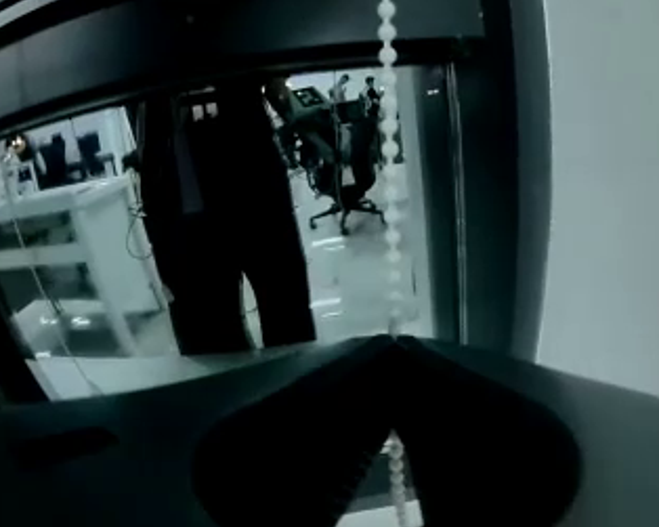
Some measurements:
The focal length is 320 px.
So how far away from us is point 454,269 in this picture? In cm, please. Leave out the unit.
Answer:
38.4
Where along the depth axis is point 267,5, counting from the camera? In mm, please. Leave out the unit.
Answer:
179
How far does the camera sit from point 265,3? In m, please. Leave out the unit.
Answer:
0.178
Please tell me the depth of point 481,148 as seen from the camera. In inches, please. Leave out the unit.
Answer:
9.8
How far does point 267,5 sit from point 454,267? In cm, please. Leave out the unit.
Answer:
34.9
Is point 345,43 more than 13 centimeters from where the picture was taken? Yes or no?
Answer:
Yes
